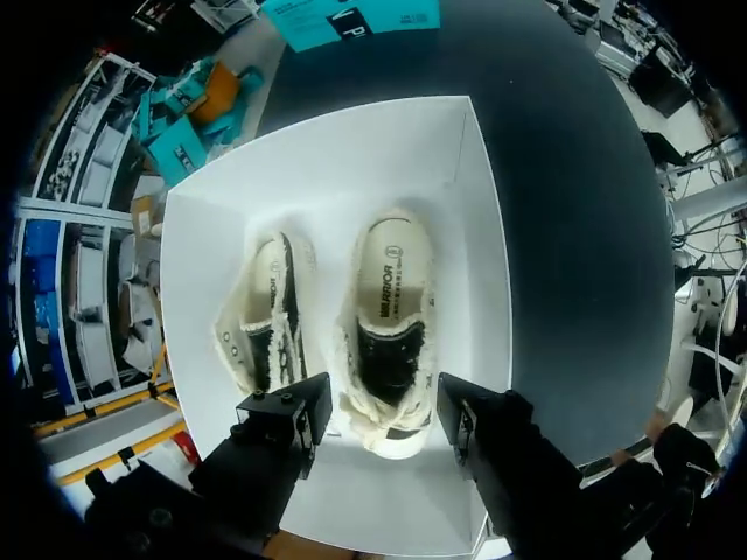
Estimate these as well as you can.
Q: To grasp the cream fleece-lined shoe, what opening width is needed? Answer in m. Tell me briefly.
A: Around 0.078 m across.
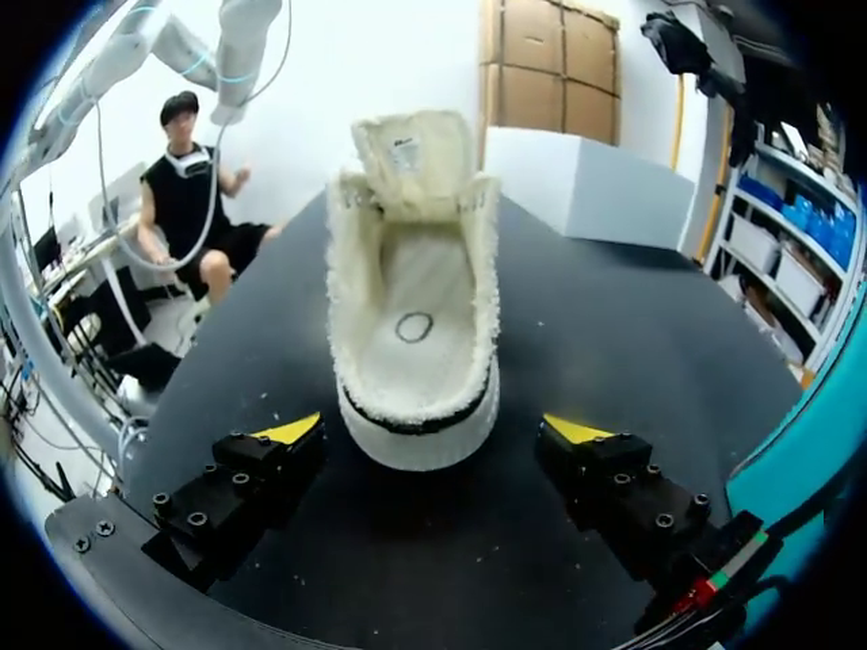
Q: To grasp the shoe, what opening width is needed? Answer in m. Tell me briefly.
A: Around 0.076 m across.
